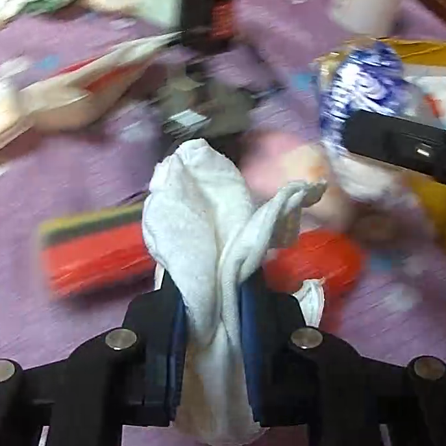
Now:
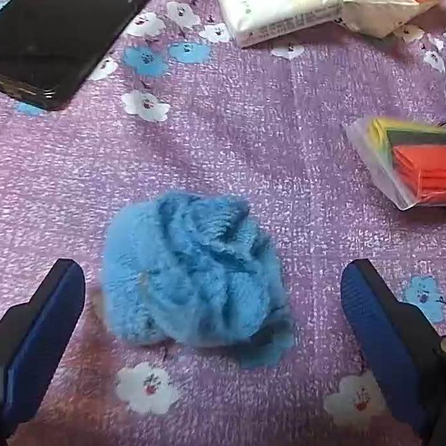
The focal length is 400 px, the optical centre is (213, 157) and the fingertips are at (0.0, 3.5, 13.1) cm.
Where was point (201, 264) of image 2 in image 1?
out of view
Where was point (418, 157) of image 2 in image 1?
[64, 255]
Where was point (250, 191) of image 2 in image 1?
out of view
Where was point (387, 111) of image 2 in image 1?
[75, 203]
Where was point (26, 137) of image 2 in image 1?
out of view
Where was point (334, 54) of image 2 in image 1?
[34, 161]
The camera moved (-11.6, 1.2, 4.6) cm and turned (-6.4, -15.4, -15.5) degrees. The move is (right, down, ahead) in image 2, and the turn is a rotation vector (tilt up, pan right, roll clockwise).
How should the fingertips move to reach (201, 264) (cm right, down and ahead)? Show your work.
Same point in image 1: out of view, so can't triangulate
Depth: about 10.5 cm
Right of the camera = (x - centre x) * depth / focal length = (201 - 213) * 10.5 / 400 = -0.3 cm
Down from the camera = (y - centre y) * depth / focal length = (264 - 157) * 10.5 / 400 = 2.8 cm
From the fingertips = (right, down, depth) - fingertips = (-0.3, 2.8, 10.5) - (0.0, 3.5, 13.1) = (-0.3, -0.7, -2.6) cm
Between the fingers? maybe
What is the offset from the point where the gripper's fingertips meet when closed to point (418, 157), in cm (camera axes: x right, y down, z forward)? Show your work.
Same point in image 1: (64, 255)
Lens distortion: too large to triangulate
Depth: about 15.2 cm
Right of the camera: about 8.6 cm
Down from the camera: about 0.0 cm
From the fingertips = (right, down, depth) - fingertips = (8.6, 0.0, 15.2) - (0.0, 3.5, 13.1) = (8.6, -3.5, 2.1) cm
Between the fingers? no
